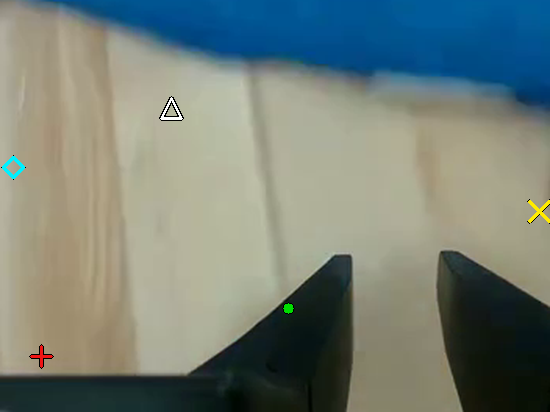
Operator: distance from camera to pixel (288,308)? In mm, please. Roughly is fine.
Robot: About 78 mm.
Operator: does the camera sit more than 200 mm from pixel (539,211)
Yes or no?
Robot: no
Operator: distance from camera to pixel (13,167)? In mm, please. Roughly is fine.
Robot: 169 mm or so.
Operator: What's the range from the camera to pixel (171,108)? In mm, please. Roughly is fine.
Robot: I'd say 156 mm.
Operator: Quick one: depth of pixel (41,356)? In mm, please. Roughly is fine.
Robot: Somewhere near 157 mm.
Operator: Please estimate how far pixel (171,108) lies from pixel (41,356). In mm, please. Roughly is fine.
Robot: Just about 81 mm.
